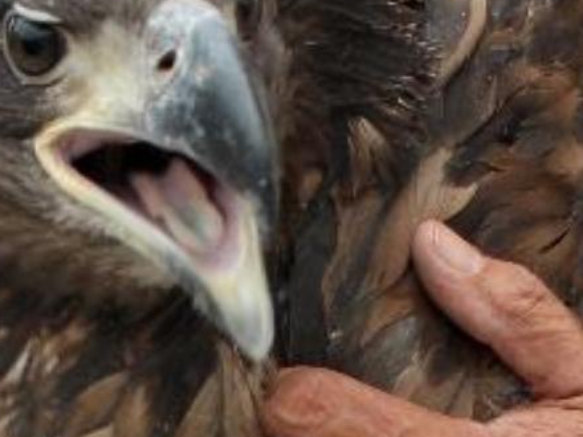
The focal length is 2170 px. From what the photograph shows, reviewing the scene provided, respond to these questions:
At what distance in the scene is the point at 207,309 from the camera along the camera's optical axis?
4.79ft

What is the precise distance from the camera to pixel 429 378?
1814 millimetres

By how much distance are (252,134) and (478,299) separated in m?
0.40

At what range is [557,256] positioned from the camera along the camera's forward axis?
1.82 metres

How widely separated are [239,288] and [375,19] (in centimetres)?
37

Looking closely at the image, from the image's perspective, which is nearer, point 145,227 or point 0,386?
point 145,227

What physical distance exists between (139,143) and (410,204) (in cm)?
34

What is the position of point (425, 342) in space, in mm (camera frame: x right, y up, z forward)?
(112, -104, 1817)

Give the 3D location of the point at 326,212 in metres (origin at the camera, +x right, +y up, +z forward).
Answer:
(0.03, 0.00, 1.80)

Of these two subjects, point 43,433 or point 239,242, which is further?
point 43,433

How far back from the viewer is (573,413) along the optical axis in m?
1.77

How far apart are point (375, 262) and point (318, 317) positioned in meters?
0.07

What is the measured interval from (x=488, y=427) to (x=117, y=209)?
420 millimetres

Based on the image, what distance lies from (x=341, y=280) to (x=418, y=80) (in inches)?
7.1

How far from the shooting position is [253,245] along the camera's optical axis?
1459mm

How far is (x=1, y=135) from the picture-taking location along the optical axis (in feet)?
5.11

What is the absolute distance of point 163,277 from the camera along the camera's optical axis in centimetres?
156

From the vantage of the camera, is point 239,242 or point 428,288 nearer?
point 239,242

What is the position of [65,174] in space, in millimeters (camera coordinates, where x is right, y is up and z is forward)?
(-159, 31, 1530)

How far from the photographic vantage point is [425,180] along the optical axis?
1822 millimetres

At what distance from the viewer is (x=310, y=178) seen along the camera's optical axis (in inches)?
69.4
